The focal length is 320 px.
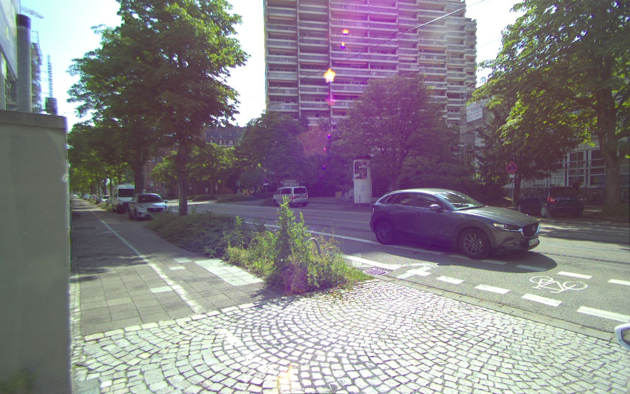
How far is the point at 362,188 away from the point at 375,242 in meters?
18.1

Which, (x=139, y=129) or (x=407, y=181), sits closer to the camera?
(x=139, y=129)

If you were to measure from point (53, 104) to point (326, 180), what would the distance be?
55997 millimetres

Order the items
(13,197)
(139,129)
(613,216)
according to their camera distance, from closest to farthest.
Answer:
(13,197) → (613,216) → (139,129)

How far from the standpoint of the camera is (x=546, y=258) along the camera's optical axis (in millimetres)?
6781

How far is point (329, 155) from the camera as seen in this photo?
156 ft

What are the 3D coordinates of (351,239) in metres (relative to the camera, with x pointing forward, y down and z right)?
(9.93, 1.19, 1.05)

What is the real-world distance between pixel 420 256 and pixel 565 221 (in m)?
9.77

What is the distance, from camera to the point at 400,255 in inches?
302

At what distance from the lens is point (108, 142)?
20876 millimetres

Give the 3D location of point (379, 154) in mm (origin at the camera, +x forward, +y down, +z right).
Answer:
(29521, -3947, 5640)

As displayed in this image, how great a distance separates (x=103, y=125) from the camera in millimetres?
21340

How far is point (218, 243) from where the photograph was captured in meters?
8.18

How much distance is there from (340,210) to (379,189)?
537 inches

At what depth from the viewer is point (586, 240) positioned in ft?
28.1

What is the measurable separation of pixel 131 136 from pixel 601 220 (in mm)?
24457

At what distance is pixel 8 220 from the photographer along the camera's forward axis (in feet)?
6.94

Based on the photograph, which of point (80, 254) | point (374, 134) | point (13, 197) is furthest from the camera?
point (374, 134)

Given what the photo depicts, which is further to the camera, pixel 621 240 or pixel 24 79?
pixel 621 240

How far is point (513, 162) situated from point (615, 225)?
8274 millimetres

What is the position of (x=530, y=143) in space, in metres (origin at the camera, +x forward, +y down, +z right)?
(19.99, -3.31, 13.20)

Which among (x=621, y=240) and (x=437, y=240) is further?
(x=621, y=240)

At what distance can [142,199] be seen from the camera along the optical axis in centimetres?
2099
